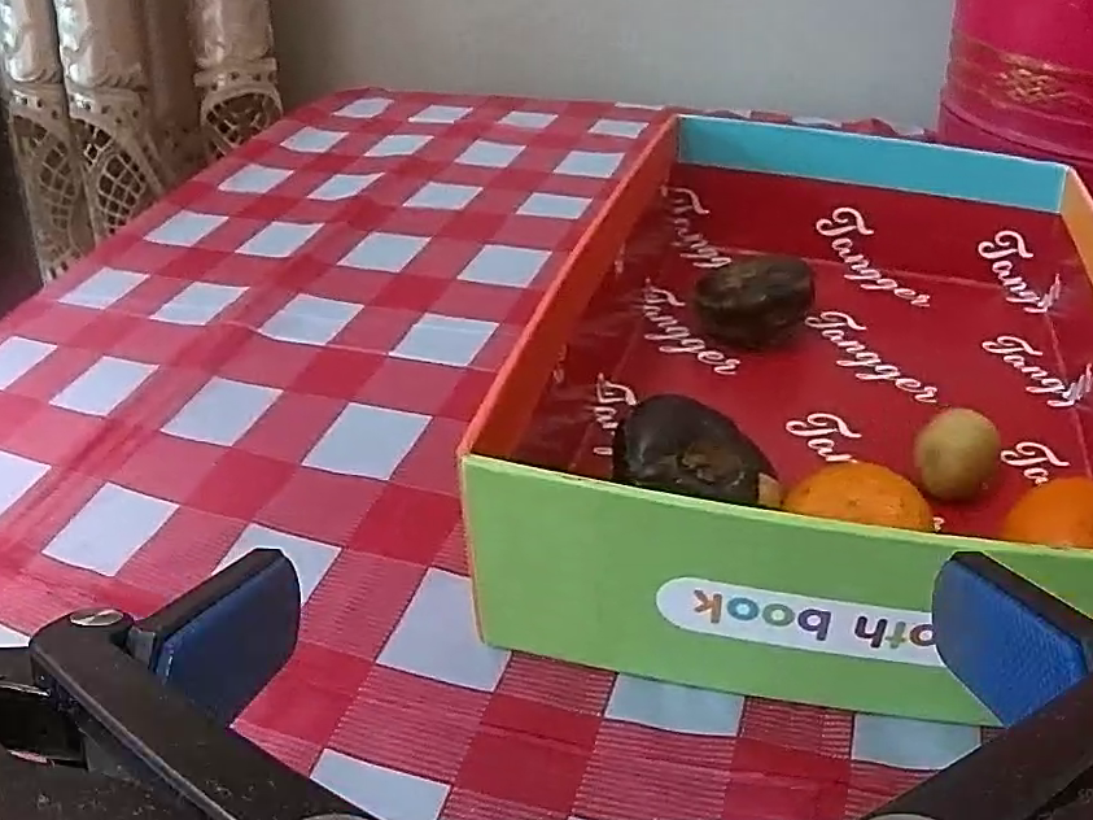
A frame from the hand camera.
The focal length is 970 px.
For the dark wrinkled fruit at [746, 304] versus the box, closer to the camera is the dark wrinkled fruit.
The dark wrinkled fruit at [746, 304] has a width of 42 mm.
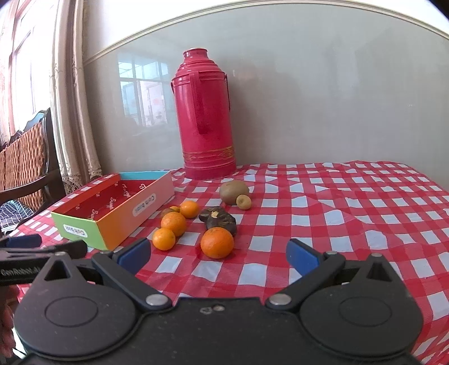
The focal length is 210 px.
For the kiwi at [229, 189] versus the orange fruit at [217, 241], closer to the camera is the orange fruit.
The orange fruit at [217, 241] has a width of 40 mm.
